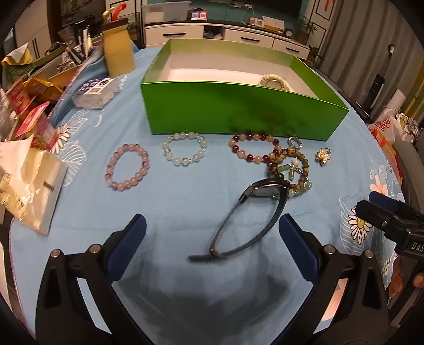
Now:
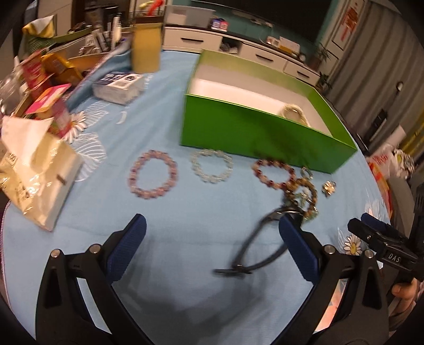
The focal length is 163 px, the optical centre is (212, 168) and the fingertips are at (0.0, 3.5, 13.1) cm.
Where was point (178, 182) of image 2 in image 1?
[149, 170]
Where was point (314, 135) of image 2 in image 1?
[297, 101]
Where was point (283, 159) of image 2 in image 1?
[266, 131]
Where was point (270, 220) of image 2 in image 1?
[246, 197]
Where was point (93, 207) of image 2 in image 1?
[78, 206]
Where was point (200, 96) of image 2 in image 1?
[159, 82]
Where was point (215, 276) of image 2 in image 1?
[193, 263]
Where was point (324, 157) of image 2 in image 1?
[313, 123]
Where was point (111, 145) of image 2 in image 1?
[91, 147]
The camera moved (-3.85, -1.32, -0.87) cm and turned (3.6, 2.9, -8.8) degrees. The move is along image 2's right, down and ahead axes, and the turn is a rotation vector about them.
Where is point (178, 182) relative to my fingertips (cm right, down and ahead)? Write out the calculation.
In image 1: (149, 170)
Lens distortion: small
With the camera's turn undone = (149, 170) rotated by (-3.6, -2.9, 8.8) degrees = (139, 170)
Shift in x = 139 - 178 = -39 px
Pixels from centre = 139 - 212 = -73 px
Depth = (focal length × move right - pixels from centre × move ahead) / shift = (163 × (-3.85) - (-73) × (-0.87)) / (-39) = (-627.55 - 63.51) / (-39) = -691.06 / (-39) = 17.7 cm
Right of the camera = (x - centre x) × depth / focal length = (178 - 212) × 17.7 / 163 = -3.7 cm
Down from the camera = (y - centre y) × depth / focal length = (182 - 168) × 17.7 / 163 = 1.5 cm
Offset = (right, down, depth) - fingertips = (-3.7, 1.5, 17.7) - (0.0, 3.5, 13.1) = (-3.7, -2.0, 4.6) cm
Between the fingers? no
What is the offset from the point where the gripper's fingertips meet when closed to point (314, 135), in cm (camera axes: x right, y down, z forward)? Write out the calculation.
In image 1: (297, 101)
Lens distortion: too large to triangulate
Depth by eye ≈ 17.3 cm
Right of the camera ≈ 12.8 cm
Down from the camera ≈ -4.1 cm
Offset = (right, down, depth) - fingertips = (12.8, -4.1, 17.3) - (0.0, 3.5, 13.1) = (12.8, -7.6, 4.2) cm
Between the fingers? no
